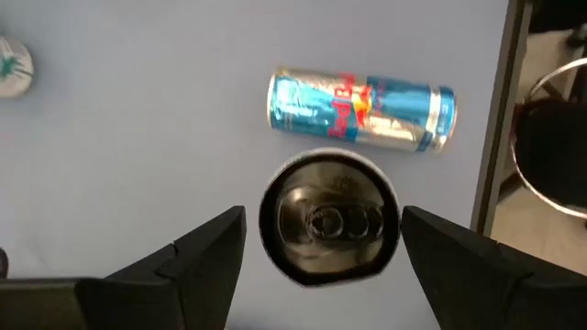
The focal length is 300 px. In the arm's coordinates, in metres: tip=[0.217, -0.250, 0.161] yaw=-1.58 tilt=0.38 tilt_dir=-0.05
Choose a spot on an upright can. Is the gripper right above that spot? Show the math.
Upright can: at (327, 218)
Spot straight below the gripper: (322, 216)
Gap right in the image ≈ 0.002 m
Gap up in the image ≈ -0.001 m
Image right, in the arm's axes = (cos(yaw), sin(yaw)) = (cos(-1.58), sin(-1.58)) = (-0.009, -1.000)
Image up, in the arm's axes = (-sin(yaw), cos(yaw)) = (1.000, -0.009)
Move = gap right · image right + gap up · image up = 0.002 · (-0.009, -1.000) + (-0.001) · (1.000, -0.009) = (-0.001, -0.002) m
Target = tip + move = (0.217, -0.250) + (-0.001, -0.002) = (0.216, -0.252) m
Distance to move = √((-0.001)² + (-0.002)²) = 0.002 m
Lined up (within 0.02 m)? 0.002 < 0.02, so yes
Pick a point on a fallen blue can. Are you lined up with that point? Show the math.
Fallen blue can: at (361, 109)
Spot straight below the gripper: (322, 216)
Gap right in the image ≈ 0.038 m
Gap up in the image ≈ 0.065 m
Image right, in the arm's axes = (cos(yaw), sin(yaw)) = (cos(-1.58), sin(-1.58)) = (-0.009, -1.000)
Image up, in the arm's axes = (-sin(yaw), cos(yaw)) = (1.000, -0.009)
Move = gap right · image right + gap up · image up = 0.038 · (-0.009, -1.000) + 0.065 · (1.000, -0.009) = (0.065, -0.039) m
Target = tip + move = (0.217, -0.250) + (0.065, -0.039) = (0.282, -0.289) m
Distance to move = √(0.065² + (-0.039)²) = 0.076 m
Lined up (within 0.02 m)? 0.076 ≥ 0.02, so no
